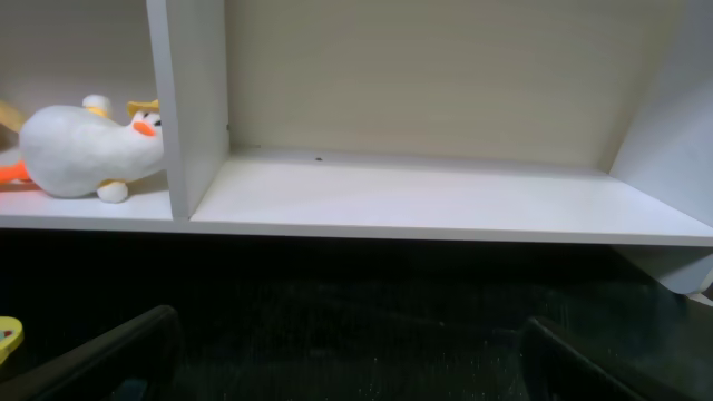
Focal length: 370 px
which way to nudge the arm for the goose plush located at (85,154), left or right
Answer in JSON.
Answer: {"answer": "left"}
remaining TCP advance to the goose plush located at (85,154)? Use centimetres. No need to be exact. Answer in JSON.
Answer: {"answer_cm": 19}
